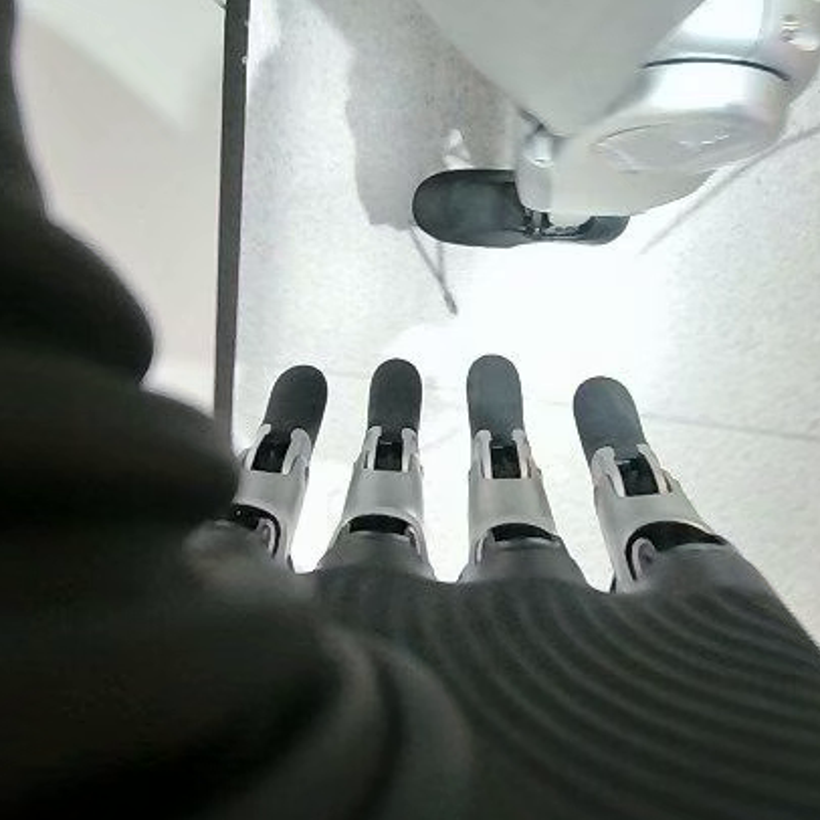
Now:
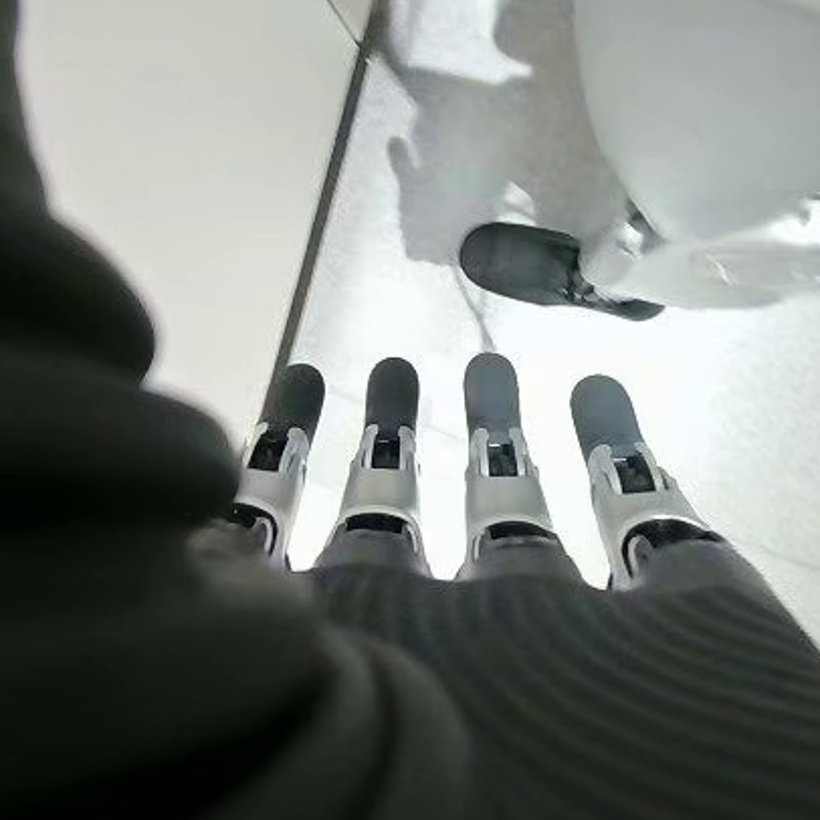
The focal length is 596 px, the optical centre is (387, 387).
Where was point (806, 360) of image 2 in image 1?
[728, 237]
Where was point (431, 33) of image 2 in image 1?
out of view
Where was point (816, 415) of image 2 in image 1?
[747, 288]
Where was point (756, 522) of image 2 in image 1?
[709, 401]
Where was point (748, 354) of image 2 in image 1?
[673, 243]
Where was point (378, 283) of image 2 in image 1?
[306, 248]
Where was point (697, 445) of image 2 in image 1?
[642, 341]
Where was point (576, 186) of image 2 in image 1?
[478, 110]
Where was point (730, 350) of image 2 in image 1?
[655, 243]
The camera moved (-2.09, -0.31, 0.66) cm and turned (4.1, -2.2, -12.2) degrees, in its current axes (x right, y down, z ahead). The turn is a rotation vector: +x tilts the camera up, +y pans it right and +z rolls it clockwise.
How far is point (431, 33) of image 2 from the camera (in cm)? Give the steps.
In image 1: out of view, so can't triangulate
Estimated depth: about 52.9 cm
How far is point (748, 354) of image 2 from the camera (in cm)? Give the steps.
In image 1: (673, 243)
Lens distortion: small
Without the rotation = (673, 243) rotated by (-4.1, 2.2, 12.2) degrees = (718, 351)
Disparity in x = 718 - 748 = -30 px
Pixels from centre = 718 - 387 = 331 px
Depth = (focal length * move right - pixels from centre * move ahead) / disparity = (596 * (-2.09) - 331 * 0.66) / (-30) = (-1245.64 - 218.46) / (-30) = -1464.1 / (-30) = 48.8 cm
